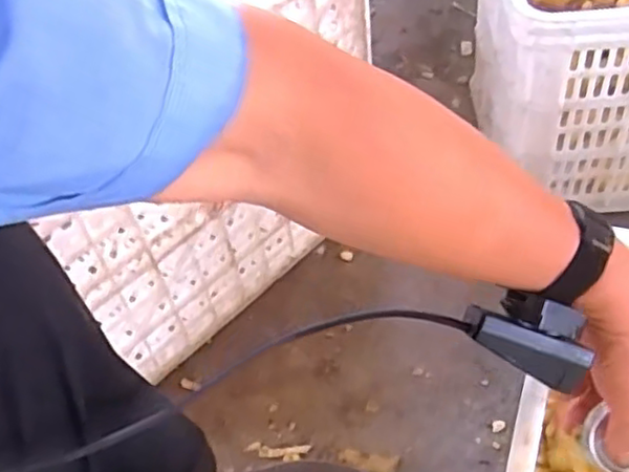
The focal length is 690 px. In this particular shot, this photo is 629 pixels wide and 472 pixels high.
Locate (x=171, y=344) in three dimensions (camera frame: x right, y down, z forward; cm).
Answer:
(-16.0, 12.6, 79.7)

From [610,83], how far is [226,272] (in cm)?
48.3

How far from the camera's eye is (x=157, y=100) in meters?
0.24

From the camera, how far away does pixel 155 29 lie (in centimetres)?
24.0

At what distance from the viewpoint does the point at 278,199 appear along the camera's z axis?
0.31 metres

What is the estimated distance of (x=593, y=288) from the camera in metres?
0.36

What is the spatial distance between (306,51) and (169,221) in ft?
1.38

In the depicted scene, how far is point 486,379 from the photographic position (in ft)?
2.40

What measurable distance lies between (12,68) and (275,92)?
100mm

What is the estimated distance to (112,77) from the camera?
0.733 feet

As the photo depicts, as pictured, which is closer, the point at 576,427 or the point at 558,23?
the point at 576,427

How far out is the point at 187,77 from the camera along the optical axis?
247mm

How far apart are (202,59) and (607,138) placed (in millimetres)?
703

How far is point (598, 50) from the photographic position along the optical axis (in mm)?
728

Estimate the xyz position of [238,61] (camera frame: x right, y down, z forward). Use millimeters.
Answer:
(-26, -61, 260)

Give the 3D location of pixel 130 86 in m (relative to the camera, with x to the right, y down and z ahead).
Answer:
(-0.056, -0.045, 0.229)

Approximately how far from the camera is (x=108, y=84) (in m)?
0.22

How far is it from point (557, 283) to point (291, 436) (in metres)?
0.44

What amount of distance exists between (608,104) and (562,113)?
0.05 m
